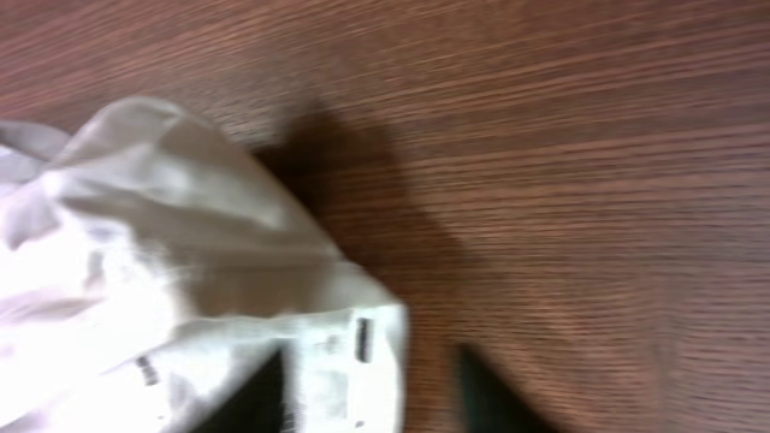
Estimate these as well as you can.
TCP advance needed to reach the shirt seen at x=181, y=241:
0.009 metres
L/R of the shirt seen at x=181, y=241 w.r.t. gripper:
Left
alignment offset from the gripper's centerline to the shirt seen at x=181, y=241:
Left by 0.048 metres; up by 0.027 metres
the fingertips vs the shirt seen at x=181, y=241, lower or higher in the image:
Lower
